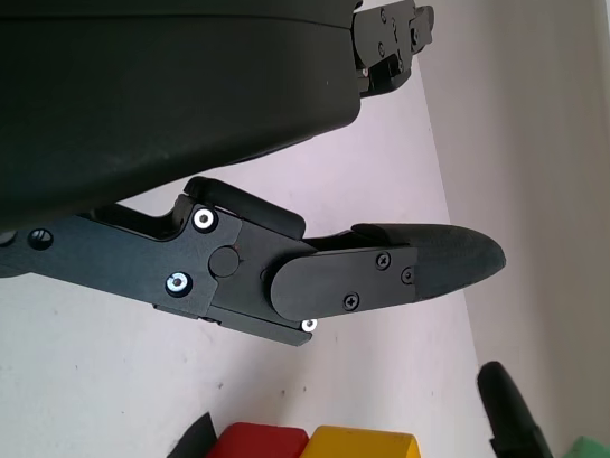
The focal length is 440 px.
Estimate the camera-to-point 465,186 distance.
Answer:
538 mm
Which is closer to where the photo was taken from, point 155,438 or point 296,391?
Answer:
point 155,438
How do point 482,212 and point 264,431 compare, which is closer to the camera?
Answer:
point 264,431
